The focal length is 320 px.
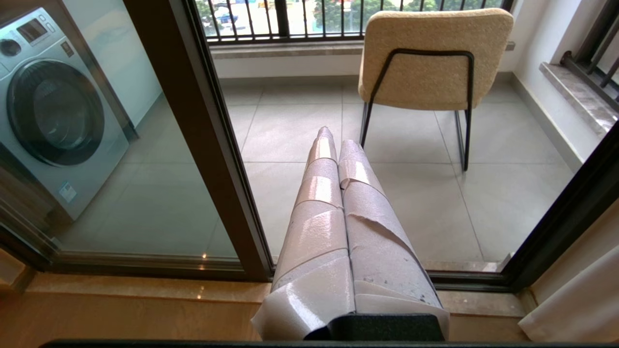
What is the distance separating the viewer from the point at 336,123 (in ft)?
6.491

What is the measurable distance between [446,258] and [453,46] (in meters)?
0.847

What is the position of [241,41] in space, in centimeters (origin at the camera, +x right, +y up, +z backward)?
(-48.5, 99.9, -223.1)

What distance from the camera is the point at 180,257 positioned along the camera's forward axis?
4.002 ft

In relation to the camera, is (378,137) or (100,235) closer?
(100,235)

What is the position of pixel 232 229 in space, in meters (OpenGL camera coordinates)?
(-0.244, -0.153, -0.997)

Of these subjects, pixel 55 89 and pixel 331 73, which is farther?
pixel 331 73

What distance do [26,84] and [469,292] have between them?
4.768 ft

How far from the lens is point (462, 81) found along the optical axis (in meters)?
1.316

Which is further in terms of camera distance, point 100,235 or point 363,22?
point 363,22

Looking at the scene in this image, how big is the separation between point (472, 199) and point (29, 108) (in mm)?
1666

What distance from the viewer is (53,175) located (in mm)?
906

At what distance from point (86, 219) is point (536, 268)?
1.519 meters

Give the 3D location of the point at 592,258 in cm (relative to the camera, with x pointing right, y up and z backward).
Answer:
(72.0, -19.5, -79.6)

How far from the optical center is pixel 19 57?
639 mm

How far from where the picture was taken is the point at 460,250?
1.336 metres

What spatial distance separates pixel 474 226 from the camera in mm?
1414

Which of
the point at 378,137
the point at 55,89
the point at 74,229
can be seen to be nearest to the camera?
the point at 55,89

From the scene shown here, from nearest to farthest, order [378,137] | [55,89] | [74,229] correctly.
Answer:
[55,89]
[74,229]
[378,137]

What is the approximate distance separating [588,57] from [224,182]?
205.8cm

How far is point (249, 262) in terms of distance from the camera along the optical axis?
3.738ft

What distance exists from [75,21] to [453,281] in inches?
53.21

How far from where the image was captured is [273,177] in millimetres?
1708
